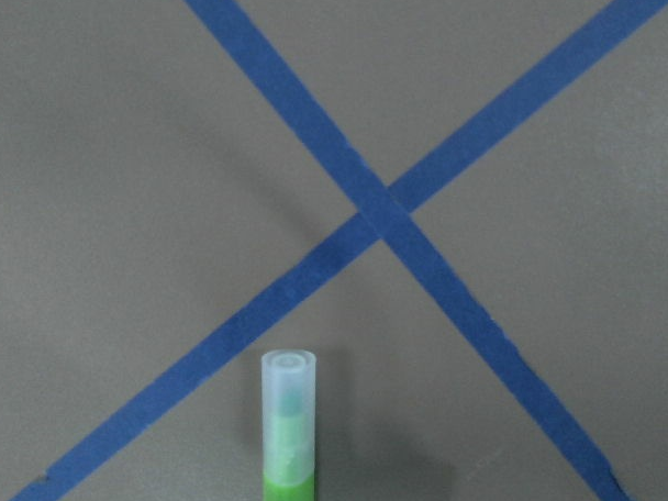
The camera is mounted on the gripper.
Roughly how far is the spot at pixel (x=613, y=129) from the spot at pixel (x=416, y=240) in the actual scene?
6.2 cm

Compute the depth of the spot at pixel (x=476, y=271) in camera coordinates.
15.0 cm

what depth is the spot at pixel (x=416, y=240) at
14.7 cm

